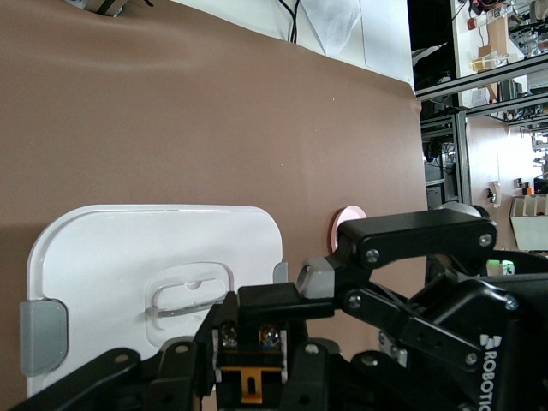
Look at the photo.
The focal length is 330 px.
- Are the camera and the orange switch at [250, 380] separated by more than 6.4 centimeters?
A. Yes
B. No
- A.
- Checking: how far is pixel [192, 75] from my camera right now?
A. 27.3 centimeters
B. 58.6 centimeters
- B.
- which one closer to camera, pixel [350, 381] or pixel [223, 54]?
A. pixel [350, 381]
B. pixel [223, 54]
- A.
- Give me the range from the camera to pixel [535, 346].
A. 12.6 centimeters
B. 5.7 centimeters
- A.
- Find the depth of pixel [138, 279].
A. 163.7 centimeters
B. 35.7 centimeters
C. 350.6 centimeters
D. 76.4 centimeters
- B.
